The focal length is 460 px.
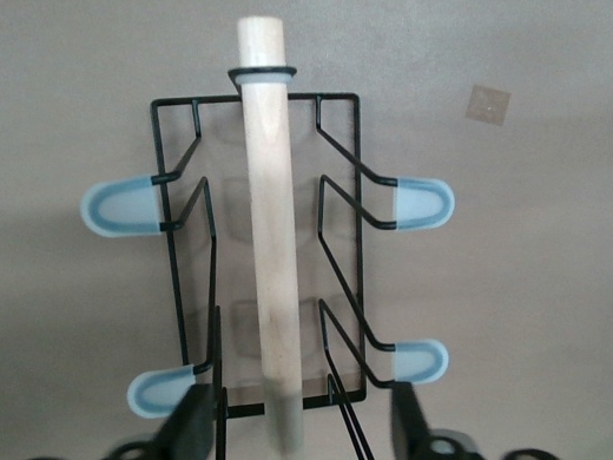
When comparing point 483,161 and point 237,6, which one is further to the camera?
point 483,161

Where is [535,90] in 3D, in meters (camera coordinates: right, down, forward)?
(0.164, -0.100, 0.316)

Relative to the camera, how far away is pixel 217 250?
1.062 ft

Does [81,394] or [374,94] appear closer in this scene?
[374,94]

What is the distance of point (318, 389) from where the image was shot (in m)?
0.354

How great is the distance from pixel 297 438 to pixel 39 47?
27.2 centimetres

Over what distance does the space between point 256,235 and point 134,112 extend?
19.9 cm

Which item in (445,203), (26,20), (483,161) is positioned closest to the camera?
(445,203)

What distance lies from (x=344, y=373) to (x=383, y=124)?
0.189m

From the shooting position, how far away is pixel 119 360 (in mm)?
335

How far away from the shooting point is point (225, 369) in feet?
1.129

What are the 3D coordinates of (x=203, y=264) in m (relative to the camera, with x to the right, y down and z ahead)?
(-0.072, 0.024, 0.324)

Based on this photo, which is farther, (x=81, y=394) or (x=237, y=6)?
(x=81, y=394)

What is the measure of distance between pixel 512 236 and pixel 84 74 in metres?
0.315

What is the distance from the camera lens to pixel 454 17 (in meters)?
0.300

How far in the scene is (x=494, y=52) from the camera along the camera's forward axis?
307 mm

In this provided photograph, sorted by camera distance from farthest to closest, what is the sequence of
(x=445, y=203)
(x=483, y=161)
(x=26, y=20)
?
(x=483, y=161), (x=26, y=20), (x=445, y=203)

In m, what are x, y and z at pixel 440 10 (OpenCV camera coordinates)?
(0.089, -0.146, 0.298)

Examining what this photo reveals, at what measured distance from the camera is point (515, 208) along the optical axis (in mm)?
335

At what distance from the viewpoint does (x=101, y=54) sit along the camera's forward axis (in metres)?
0.287

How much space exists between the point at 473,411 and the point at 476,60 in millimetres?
276

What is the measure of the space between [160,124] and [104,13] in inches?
2.82

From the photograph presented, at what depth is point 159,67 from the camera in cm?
29.2
